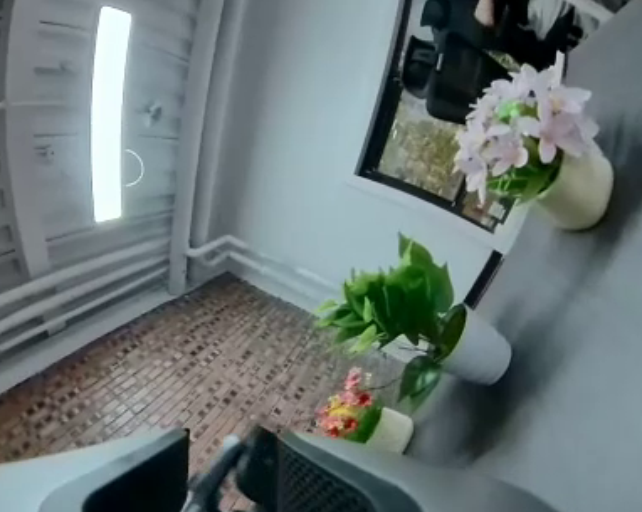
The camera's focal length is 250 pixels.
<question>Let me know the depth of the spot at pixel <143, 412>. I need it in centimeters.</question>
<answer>96.5</answer>
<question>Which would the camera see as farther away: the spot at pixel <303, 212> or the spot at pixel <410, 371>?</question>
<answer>spot at pixel <303, 212></answer>
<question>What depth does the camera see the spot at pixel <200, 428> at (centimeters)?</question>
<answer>104.7</answer>
